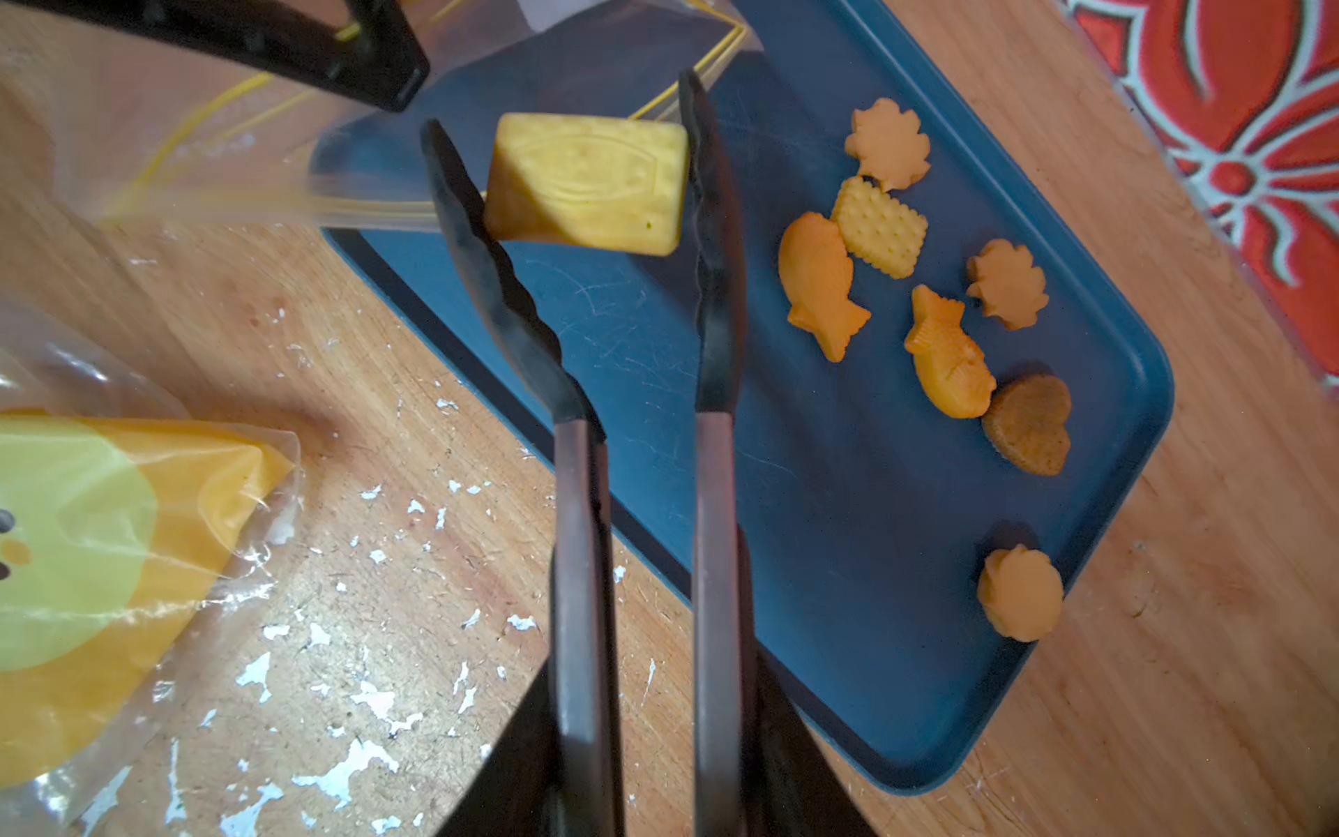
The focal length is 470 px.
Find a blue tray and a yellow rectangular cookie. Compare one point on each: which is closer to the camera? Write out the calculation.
Blue tray: at (881, 498), depth ≈ 23.5 cm
Yellow rectangular cookie: at (588, 178), depth ≈ 11.0 cm
Compare the depths: 11.0 < 23.5
Answer: yellow rectangular cookie
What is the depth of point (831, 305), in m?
0.221
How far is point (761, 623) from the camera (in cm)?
21.9
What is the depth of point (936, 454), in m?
0.243
